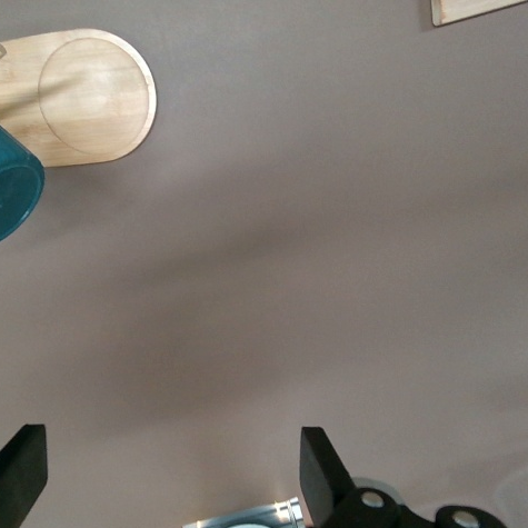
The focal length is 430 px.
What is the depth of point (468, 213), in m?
0.54
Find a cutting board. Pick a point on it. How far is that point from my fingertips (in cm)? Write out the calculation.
Where the fingertips would meet: pixel (175, 434), depth ≈ 16.4 cm
Cutting board: pixel (71, 93), depth ≈ 46.8 cm
Ahead = object depth - fingertip depth = 46.8 - 16.4 = 30.4 cm
Right of the fingertips ≈ -13.2 cm
Down from the fingertips ≈ -25.6 cm
Straight-line distance = √(ahead² + right² + down²) = √(30.4² + (-13.2)² + (-25.6)²) = 41.9 cm
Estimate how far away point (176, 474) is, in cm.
65.9
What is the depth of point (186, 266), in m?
0.55
